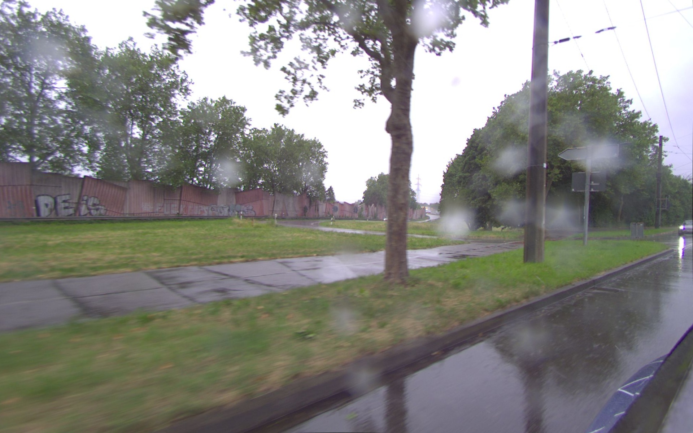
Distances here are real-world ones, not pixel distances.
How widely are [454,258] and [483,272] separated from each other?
409 centimetres

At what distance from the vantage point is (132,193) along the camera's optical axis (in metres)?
38.7

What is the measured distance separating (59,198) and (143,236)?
22643 millimetres

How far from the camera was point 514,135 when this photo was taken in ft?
110

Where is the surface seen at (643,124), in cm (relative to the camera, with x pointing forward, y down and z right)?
(4792, -1135, 4039)

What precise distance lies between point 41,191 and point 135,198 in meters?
8.71

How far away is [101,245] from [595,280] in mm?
15498

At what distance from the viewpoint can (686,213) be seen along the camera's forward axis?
210ft

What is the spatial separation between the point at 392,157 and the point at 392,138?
13.2 inches

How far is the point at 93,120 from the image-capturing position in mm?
36468

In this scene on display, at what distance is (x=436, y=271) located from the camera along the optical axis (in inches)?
334

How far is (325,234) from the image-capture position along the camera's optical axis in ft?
70.7

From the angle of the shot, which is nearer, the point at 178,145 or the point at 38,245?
the point at 38,245

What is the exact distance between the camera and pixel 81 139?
32.4 m

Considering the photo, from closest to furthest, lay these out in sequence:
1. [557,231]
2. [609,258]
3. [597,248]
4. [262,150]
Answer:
1. [609,258]
2. [597,248]
3. [557,231]
4. [262,150]

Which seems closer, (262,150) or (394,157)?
(394,157)

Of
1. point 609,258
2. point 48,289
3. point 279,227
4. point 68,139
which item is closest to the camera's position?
point 48,289

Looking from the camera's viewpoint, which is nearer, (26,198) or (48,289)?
(48,289)

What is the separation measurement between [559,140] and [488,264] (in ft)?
108

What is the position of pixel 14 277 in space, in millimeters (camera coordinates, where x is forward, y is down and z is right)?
(7029, 1229, -6427)

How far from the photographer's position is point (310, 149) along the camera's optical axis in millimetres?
75577

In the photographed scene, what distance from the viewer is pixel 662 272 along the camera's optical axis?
9.97 m

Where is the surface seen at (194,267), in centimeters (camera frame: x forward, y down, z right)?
(890, 132, -365)
